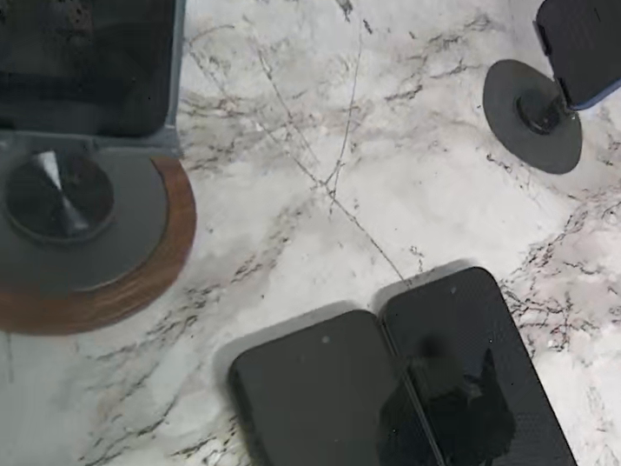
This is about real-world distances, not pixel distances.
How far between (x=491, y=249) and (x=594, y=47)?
0.12 meters

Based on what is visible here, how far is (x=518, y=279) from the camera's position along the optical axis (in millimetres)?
318

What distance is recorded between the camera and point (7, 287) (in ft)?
0.79

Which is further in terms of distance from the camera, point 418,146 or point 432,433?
point 418,146

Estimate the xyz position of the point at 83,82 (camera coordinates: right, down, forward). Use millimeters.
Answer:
(-62, -41, 198)

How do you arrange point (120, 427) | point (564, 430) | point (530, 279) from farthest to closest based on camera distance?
point (530, 279)
point (564, 430)
point (120, 427)

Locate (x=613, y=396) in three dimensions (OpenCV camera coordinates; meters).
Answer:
(0.174, 0.090, 0.304)

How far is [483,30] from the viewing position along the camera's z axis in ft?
1.30

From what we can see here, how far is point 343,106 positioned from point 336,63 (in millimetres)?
27

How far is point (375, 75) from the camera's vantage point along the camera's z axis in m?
0.35

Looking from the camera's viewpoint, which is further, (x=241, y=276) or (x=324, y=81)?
(x=324, y=81)

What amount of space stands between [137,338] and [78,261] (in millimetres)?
34

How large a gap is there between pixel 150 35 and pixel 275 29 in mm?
155

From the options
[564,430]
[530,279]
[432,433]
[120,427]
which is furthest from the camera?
[530,279]

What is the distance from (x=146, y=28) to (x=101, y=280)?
0.10 meters

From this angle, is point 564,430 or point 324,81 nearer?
point 564,430

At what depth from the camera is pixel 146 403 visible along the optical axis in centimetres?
24.5

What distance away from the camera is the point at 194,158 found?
0.962 ft

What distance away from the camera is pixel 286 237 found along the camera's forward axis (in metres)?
0.29

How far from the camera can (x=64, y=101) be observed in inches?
7.91

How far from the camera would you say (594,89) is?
1.001 feet

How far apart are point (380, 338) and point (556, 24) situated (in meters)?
0.21

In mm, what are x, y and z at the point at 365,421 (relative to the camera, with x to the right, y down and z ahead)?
(25, 76, 254)
